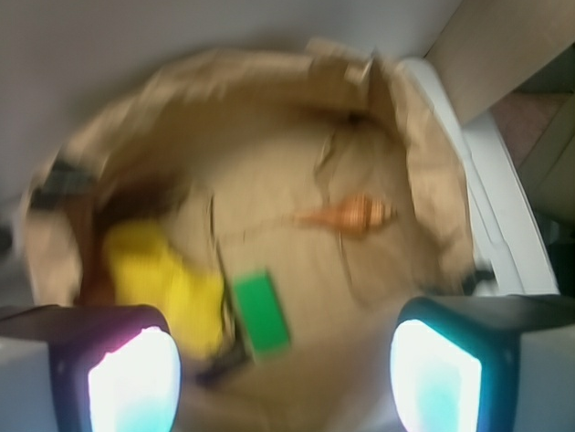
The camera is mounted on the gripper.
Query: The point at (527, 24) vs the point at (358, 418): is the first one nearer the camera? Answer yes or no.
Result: yes
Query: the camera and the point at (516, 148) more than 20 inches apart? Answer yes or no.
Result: no
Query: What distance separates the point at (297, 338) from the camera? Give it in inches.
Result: 9.6 inches
